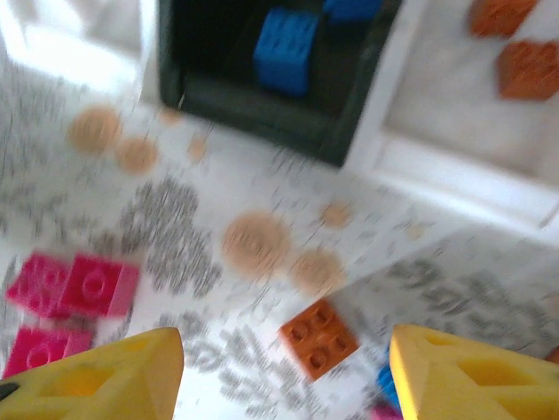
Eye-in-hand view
[request] Give me the range from the camera to the orange lego @ (320,336).
1. 276 mm
2. 180 mm
3. 117 mm
4. 423 mm
[reply] 2
[request] does pixel (334,396) sit further than 500 mm away from the lens
1. Yes
2. No
[reply] 2
[request] From the camera, how far is pixel (443,117)?
1. 417 mm
2. 229 mm
3. 125 mm
[reply] 2
[request] In three-dimensional space, how far apart are pixel (271,30) and pixel (547,268)?
1. 217 mm
2. 132 mm
[reply] 1
[request] Report the point-to-point distance between pixel (129,333) and pixel (529,160).
1. 189 mm
2. 270 mm
3. 385 mm
[reply] 2
[request] i need the depth for pixel (547,268)
1. 907 mm
2. 329 mm
3. 198 mm
4. 546 mm
[reply] 3
